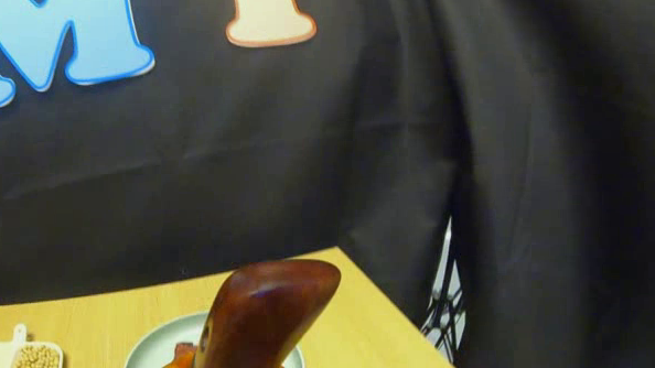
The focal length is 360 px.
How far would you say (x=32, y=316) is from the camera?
0.357 m

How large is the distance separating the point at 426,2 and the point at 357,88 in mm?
287

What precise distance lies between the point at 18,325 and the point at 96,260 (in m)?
0.208

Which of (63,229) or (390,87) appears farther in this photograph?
(390,87)

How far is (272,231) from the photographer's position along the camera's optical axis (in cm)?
64.3

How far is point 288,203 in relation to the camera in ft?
2.100

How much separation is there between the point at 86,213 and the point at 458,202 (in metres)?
0.713

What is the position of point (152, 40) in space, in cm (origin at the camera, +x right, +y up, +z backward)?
(-25.3, 26.4, -46.8)

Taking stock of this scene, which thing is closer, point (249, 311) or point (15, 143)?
point (249, 311)

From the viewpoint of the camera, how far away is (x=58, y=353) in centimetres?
29.8

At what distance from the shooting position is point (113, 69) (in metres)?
0.451

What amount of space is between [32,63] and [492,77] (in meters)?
0.792

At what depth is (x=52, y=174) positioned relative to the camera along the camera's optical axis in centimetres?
44.0

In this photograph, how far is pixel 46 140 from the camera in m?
0.423

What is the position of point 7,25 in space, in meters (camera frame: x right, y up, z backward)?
(-0.460, 0.306, -0.331)

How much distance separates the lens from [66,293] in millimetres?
492

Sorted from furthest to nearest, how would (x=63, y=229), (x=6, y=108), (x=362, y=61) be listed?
(x=362, y=61), (x=63, y=229), (x=6, y=108)

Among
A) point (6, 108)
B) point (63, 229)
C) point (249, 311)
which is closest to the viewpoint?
point (249, 311)

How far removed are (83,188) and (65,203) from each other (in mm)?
43

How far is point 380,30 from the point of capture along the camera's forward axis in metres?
0.640

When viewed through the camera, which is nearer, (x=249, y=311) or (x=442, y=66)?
(x=249, y=311)

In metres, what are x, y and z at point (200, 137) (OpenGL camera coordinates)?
(-0.201, 0.088, -0.543)

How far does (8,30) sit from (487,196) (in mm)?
895
